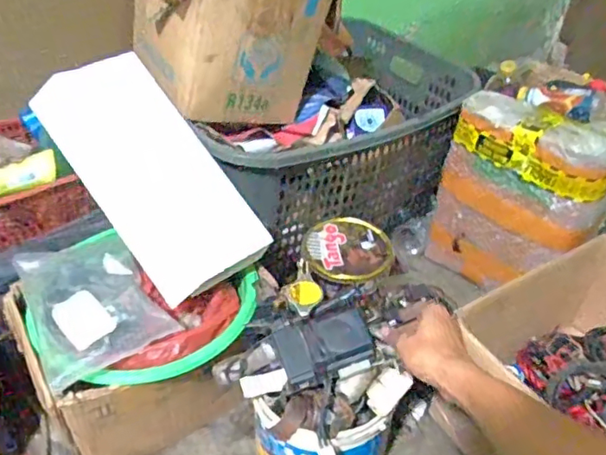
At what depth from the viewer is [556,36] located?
191.6 centimetres

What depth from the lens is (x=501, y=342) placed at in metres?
1.005

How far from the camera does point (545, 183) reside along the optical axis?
2.799 ft

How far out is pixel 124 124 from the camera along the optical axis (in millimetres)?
770

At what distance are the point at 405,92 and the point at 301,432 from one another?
76.3 centimetres

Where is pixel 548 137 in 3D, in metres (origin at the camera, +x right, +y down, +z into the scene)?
(0.388, -0.143, 0.852)

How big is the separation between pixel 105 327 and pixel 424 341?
359 millimetres

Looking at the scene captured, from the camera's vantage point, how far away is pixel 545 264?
91.4 cm

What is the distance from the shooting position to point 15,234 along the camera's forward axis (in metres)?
0.765

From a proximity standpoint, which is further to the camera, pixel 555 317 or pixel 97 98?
pixel 555 317

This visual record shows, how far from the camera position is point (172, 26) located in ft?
2.592

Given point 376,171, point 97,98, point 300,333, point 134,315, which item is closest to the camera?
point 300,333

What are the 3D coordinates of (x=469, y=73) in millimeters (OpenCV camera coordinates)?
(315, -290, 1028)

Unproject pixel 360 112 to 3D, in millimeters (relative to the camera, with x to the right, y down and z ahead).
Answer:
(102, -205, 981)

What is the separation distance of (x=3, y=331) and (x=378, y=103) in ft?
2.247

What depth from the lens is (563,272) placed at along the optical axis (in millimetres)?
903

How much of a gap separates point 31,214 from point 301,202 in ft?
1.236

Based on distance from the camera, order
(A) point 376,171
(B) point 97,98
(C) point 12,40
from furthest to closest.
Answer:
(A) point 376,171 > (C) point 12,40 > (B) point 97,98

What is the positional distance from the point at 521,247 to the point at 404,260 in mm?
254

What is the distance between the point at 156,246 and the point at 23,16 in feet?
1.457

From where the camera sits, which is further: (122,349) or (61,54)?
(61,54)

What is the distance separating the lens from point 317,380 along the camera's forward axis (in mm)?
593

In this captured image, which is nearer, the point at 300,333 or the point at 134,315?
the point at 300,333
